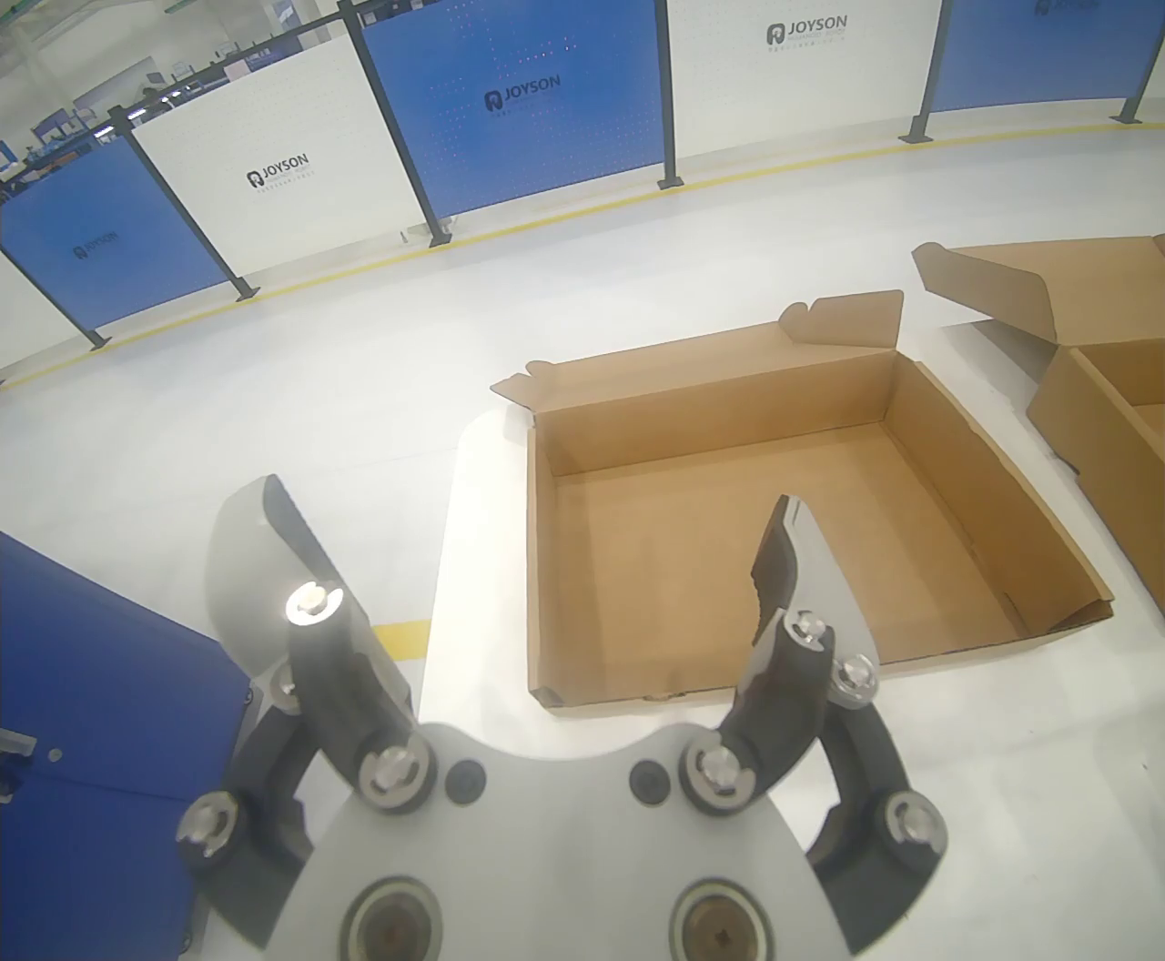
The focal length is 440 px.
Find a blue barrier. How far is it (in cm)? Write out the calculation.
Position in the image: (511, 98)
Edges: (397, 120), (657, 55)
Apparent size = √((657 − 397)² + (120 − 55)²) = 268 px
Physical size ≈ 143.9 cm
Depth = focal length × physical size ÷ apparent size = 440 × 143.9 ÷ 268 = 236.3 cm
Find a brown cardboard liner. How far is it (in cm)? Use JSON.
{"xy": [653, 491], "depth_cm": 38.6}
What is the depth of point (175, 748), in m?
0.835
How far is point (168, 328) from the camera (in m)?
2.948
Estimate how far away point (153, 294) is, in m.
2.940
